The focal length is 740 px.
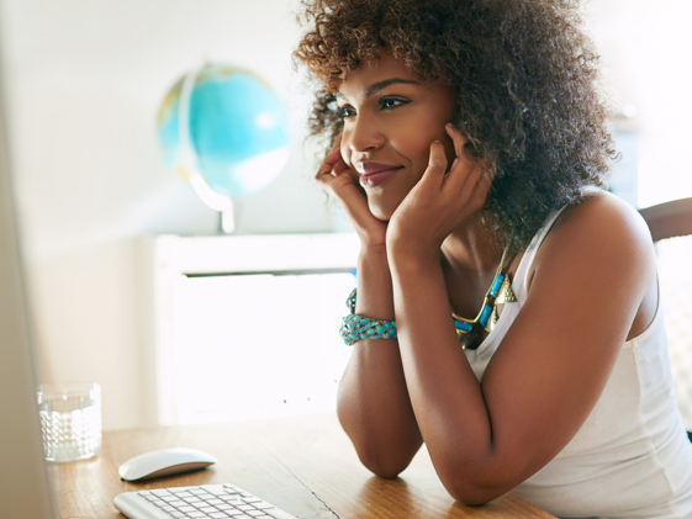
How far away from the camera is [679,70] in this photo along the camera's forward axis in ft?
11.1

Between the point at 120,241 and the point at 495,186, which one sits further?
the point at 120,241

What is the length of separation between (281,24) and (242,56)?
0.22 meters

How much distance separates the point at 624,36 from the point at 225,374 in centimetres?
241

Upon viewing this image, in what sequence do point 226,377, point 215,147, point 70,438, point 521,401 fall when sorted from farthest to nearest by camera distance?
point 226,377 > point 215,147 > point 70,438 > point 521,401

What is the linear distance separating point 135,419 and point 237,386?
1.47ft

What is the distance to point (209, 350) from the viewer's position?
9.60 feet

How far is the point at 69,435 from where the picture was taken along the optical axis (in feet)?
3.13

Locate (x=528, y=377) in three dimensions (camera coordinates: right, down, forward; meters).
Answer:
(0.20, 0.13, 0.78)

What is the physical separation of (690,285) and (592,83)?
33cm

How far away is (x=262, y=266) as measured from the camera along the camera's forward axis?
2.94 m

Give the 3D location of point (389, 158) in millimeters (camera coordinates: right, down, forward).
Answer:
(61, -142, 1029)

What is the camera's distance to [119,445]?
1029 mm

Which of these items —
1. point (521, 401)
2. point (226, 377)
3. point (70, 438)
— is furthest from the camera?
point (226, 377)

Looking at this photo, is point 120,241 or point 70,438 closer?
point 70,438

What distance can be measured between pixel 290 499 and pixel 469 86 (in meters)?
0.57

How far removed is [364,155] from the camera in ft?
3.41

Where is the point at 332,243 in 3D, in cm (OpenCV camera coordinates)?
(-5, -7, 302)

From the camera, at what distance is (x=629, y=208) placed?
934mm

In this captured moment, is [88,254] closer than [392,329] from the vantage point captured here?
No

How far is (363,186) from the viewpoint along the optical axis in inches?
43.2

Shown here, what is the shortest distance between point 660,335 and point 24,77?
2.69m

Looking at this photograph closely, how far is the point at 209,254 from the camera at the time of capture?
9.44ft
